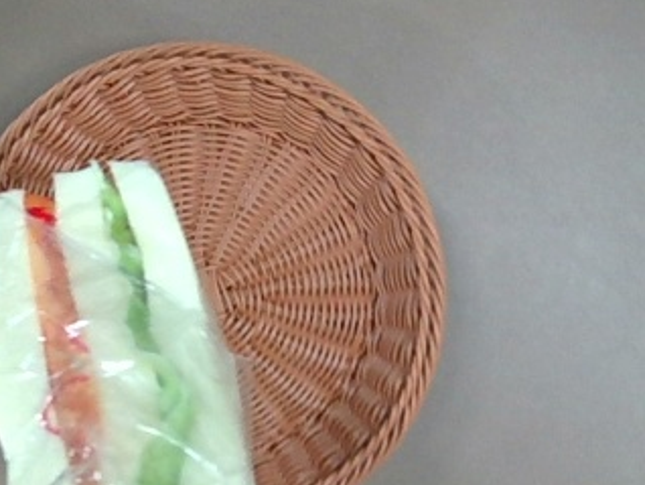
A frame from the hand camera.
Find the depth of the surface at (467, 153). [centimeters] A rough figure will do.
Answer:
I'd estimate 51 cm.
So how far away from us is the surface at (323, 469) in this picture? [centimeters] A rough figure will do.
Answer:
Its depth is about 47 cm.
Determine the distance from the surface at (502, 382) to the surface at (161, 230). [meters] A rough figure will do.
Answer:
I'd say 0.41 m.
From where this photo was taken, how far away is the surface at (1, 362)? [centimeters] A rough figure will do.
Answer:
Its depth is about 12 cm.
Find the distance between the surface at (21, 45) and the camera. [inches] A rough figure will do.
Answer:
Close to 20 in.
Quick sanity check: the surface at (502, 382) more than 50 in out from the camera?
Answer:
no
